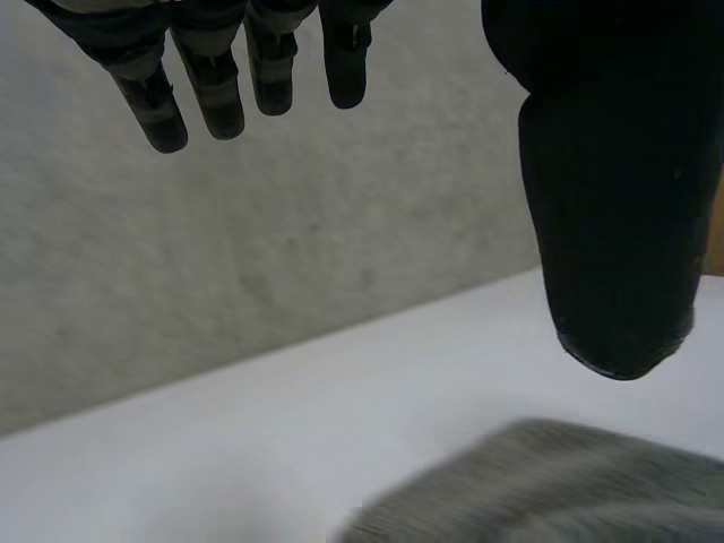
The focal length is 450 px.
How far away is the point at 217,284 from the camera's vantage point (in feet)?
2.018

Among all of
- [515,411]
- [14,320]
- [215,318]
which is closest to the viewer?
[515,411]

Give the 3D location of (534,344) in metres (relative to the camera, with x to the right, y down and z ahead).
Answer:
(0.217, 0.088, 0.560)

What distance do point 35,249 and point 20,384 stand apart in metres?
0.160

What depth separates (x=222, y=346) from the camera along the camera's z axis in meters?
0.626

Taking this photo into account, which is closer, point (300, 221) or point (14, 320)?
point (14, 320)

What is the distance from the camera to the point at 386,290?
2.446 ft

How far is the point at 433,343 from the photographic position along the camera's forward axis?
605 millimetres

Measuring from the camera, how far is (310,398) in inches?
19.65

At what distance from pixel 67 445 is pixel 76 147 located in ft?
1.114

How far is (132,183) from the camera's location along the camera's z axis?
1.817 ft

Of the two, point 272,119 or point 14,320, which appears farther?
point 272,119

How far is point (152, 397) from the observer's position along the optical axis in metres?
0.564

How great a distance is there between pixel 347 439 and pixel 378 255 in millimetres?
373

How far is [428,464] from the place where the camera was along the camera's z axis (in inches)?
14.03

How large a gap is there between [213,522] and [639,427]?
1.139 ft

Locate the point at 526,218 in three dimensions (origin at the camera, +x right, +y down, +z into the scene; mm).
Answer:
(328, -113, 890)
